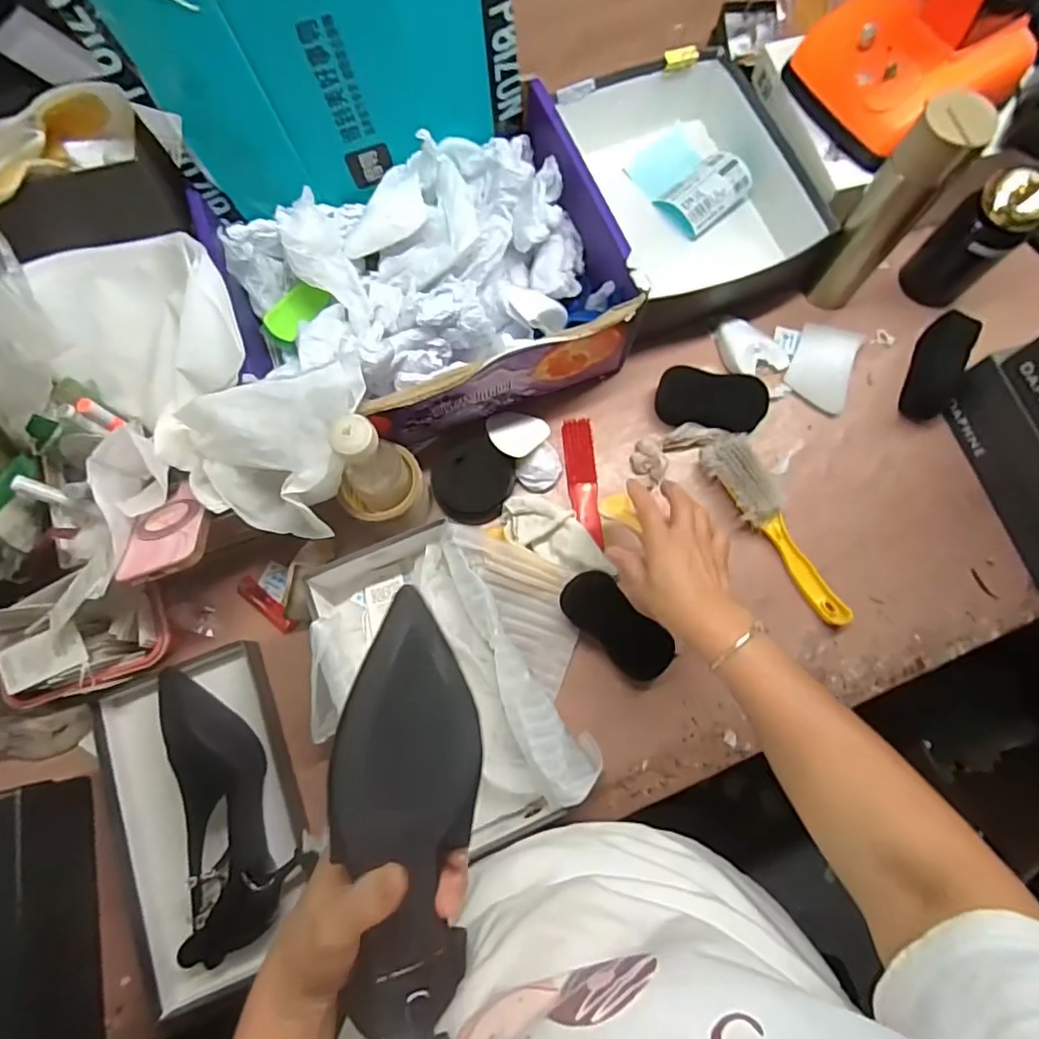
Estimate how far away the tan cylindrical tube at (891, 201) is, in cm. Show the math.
Edges: (986, 99), (806, 300)
Real size ≈ 28.6 cm
Apparent size = sqrt((986 - 806)^2 + (300 - 99)^2) = 270 px
Focal length ≈ 570 px
Distance from the camera = focal length * real size / apparent size = 570 * 28.6 / 270 = 60.4 cm
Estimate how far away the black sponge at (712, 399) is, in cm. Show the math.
Edges: (654, 394), (769, 405)
Real size ≈ 13.5 cm
Apparent size = sqrt((769 - 654)^2 + (405 - 394)^2) = 116 px
Distance from the camera = focal length * real size / apparent size = 570 * 13.5 / 116 = 66.3 cm
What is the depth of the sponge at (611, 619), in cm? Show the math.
Edges: (571, 579), (663, 672)
Real size ≈ 14.2 cm
Apparent size = sqrt((663 - 571)^2 + (672 - 579)^2) = 131 px
Distance from the camera = focal length * real size / apparent size = 570 * 14.2 / 131 = 61.8 cm
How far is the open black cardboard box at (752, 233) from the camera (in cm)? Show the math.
Edges: (656, 62), (743, 306)
Real size ≈ 32.7 cm
Apparent size = sqrt((743 - 656)^2 + (306 - 62)^2) = 259 px
Distance from the camera = focal length * real size / apparent size = 570 * 32.7 / 259 = 72.0 cm
